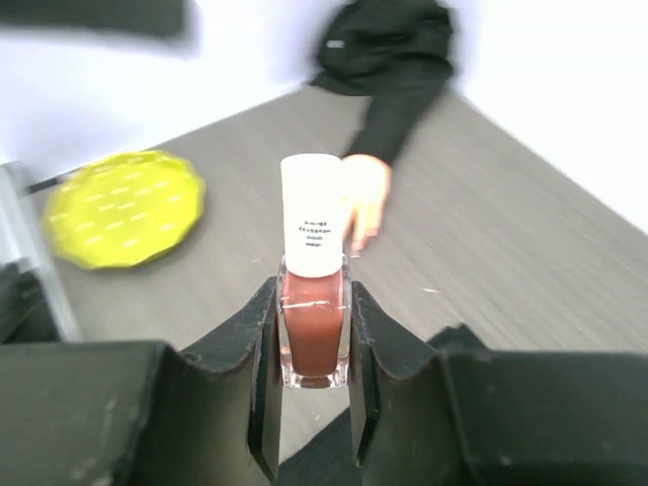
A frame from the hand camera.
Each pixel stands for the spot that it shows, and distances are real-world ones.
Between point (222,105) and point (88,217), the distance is 29.2cm.
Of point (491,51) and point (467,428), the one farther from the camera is point (491,51).
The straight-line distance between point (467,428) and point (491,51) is 78.0cm.
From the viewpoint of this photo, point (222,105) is 68.2cm away.
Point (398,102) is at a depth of 63.2cm.
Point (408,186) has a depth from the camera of 59.1cm.
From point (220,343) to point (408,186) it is 53.9cm.
